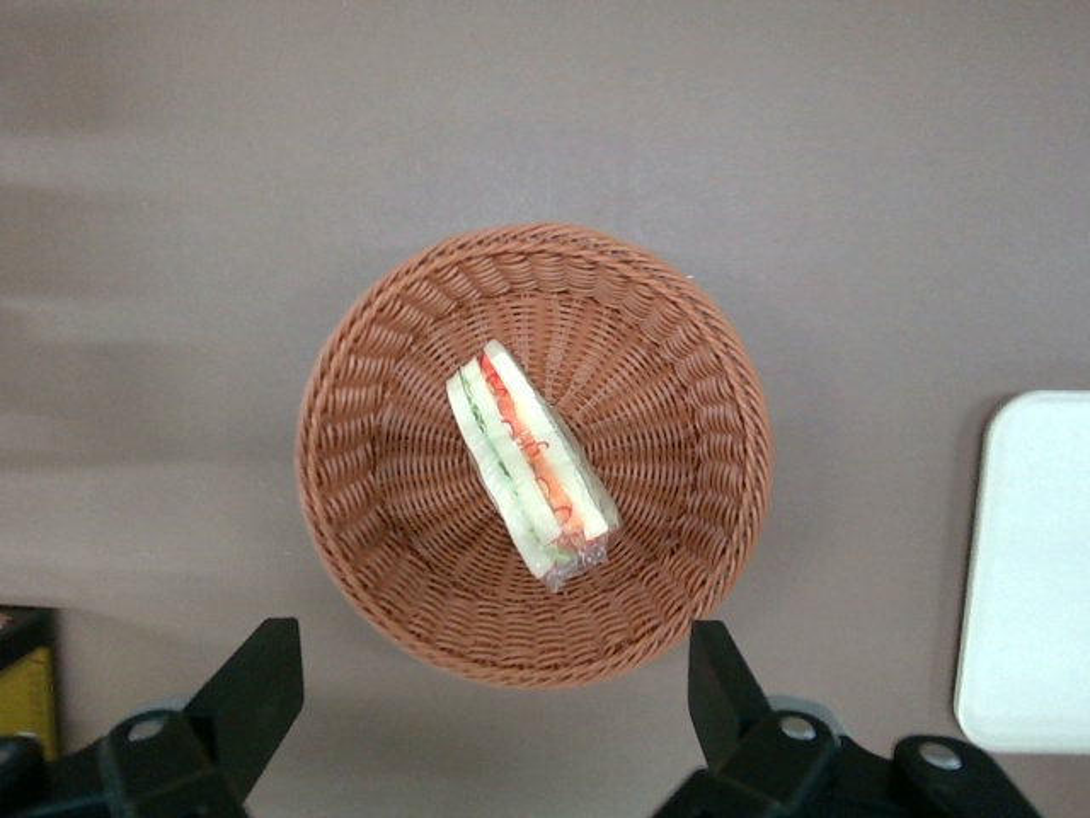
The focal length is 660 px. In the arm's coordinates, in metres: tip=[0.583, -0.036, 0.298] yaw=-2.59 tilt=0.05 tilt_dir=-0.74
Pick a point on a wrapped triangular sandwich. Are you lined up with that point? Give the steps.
Wrapped triangular sandwich: pixel (527, 460)
Spot straight below the gripper: (530, 469)
Gap right in the image ~ -0.002 m
Gap up in the image ~ 0.005 m
Image right, in the arm's axes = (cos(yaw), sin(yaw)) = (cos(-2.59), sin(-2.59)) = (-0.852, -0.524)
Image up, in the arm's axes = (-sin(yaw), cos(yaw)) = (0.524, -0.852)
Move = gap right * image right + gap up * image up = -0.002 * (-0.852, -0.524) + 0.005 * (0.524, -0.852) = (0.004, -0.003) m
Target = tip + move = (0.583, -0.036) + (0.004, -0.003) = (0.587, -0.039) m
Distance to move = sqrt(0.004**2 + (-0.003)**2) = 0.005 m
Lined up (within 0.02 m)? 0.005 < 0.02, so yes
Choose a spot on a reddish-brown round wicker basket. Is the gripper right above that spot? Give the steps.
Reddish-brown round wicker basket: pixel (367, 495)
Spot straight below the gripper: (530, 469)
Gap right in the image ~ -0.114 m
Gap up in the image ~ -0.033 m
Image right, in the arm's axes = (cos(yaw), sin(yaw)) = (cos(-2.59), sin(-2.59)) = (-0.852, -0.524)
Image up, in the arm's axes = (-sin(yaw), cos(yaw)) = (0.524, -0.852)
Move = gap right * image right + gap up * image up = -0.114 * (-0.852, -0.524) + (-0.033) * (0.524, -0.852) = (0.080, 0.088) m
Target = tip + move = (0.583, -0.036) + (0.080, 0.088) = (0.663, 0.052) m
Distance to move = sqrt(0.080**2 + 0.088**2) = 0.119 m
Lined up (within 0.02 m)? 0.119 >= 0.02, so no
